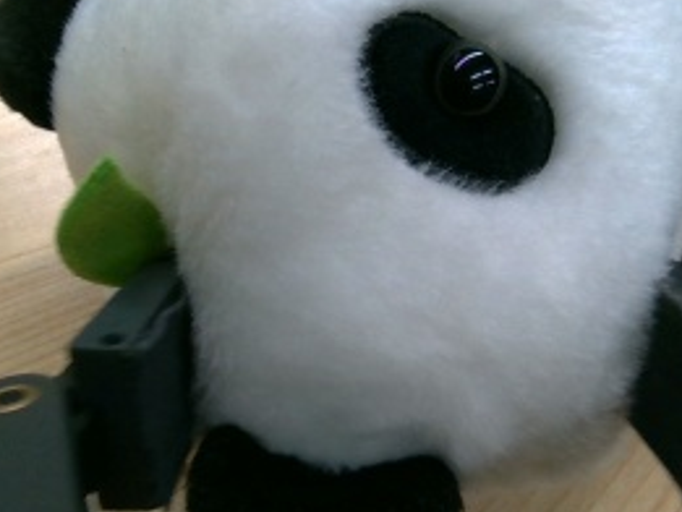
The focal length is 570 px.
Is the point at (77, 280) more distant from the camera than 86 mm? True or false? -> true
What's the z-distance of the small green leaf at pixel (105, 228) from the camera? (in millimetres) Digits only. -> 88
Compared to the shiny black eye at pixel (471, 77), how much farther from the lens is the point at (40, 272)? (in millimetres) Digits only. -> 77
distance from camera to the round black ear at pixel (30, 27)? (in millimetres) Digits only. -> 113
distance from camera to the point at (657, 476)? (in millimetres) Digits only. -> 140
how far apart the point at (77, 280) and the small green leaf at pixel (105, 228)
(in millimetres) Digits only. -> 73
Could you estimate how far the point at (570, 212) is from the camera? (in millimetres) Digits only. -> 77
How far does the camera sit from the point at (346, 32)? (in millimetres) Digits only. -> 74
